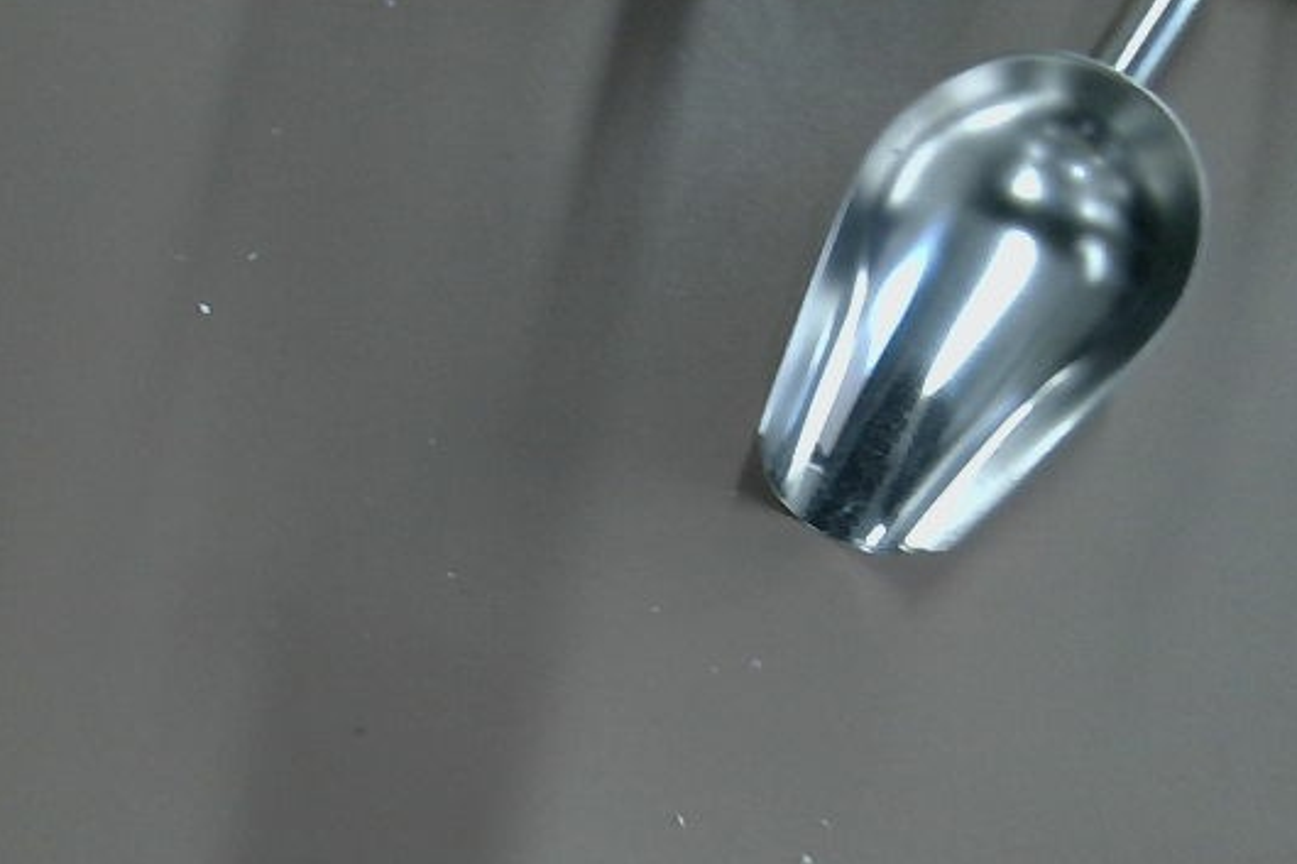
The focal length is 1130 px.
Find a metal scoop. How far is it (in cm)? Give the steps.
Location: (1011, 243)
Edge pixels: (854, 180), (1154, 330)
Span in pixels = sqrt((1154 - 854)**2 + (330 - 180)**2) = 335 px
True span ~ 9.6 cm
Depth = focal length * true span / span in pixels = 1130 * 9.6 / 335 = 32.4 cm
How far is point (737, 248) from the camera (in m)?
0.36
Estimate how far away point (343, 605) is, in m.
0.37
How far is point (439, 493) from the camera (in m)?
0.37
